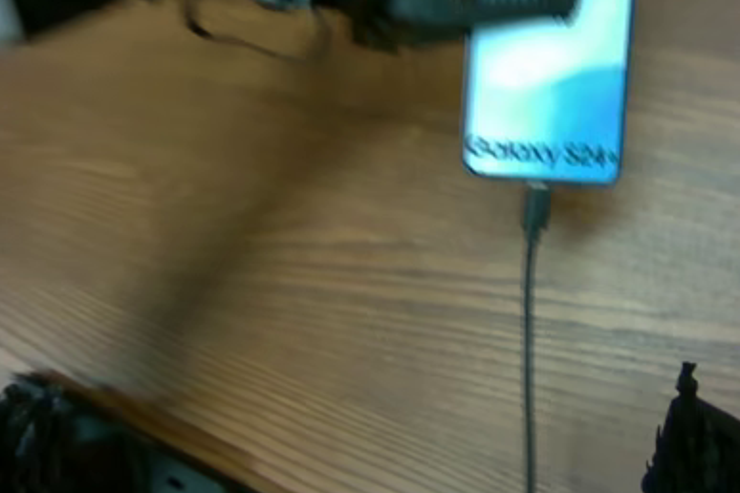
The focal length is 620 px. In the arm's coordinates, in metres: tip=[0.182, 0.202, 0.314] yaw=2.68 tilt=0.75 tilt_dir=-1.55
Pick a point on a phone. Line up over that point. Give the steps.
Phone: pixel (547, 64)
Where the gripper would land: (567, 360)
Error right in the image ≈ 0.011 m (measured parallel to the ground, though from here the point appears left of the landing spot)
Error up in the image ≈ 0.142 m
Image right, in the arm's axes = (cos(yaw), sin(yaw)) = (cos(2.68), sin(2.68)) = (-0.895, 0.445)
Image up, in the arm's axes = (-sin(yaw), cos(yaw)) = (-0.445, -0.895)
Move = error right · image right + error up · image up = 0.011 · (-0.895, 0.445) + 0.142 · (-0.445, -0.895) = (-0.073, -0.122) m
Goal = tip + move = (0.182, 0.202) + (-0.073, -0.122) = (0.109, 0.080) m
Distance to move = √((-0.073)² + (-0.122)²) = 0.142 m
Lined up to begin with (within 0.02 m)? 0.142 ≥ 0.02, so no
